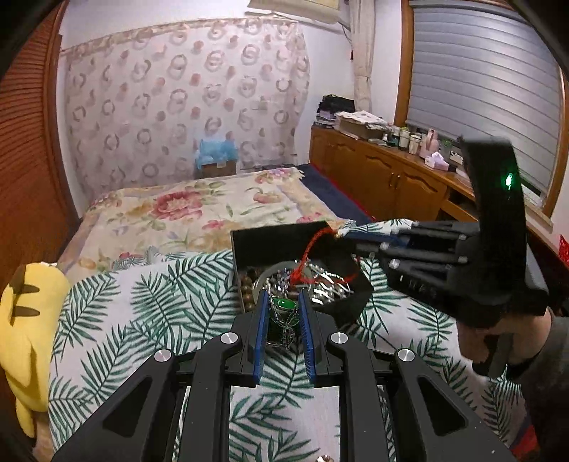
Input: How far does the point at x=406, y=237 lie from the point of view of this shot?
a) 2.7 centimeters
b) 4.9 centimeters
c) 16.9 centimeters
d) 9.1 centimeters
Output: c
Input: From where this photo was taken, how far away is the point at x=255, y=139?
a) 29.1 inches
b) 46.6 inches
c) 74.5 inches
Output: c
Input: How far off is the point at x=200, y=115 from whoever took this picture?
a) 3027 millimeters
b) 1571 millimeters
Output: b
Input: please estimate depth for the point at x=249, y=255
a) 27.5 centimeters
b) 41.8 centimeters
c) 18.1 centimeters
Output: a
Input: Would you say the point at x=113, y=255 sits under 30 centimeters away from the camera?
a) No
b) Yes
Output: a
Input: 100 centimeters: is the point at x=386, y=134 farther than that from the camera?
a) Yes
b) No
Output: a
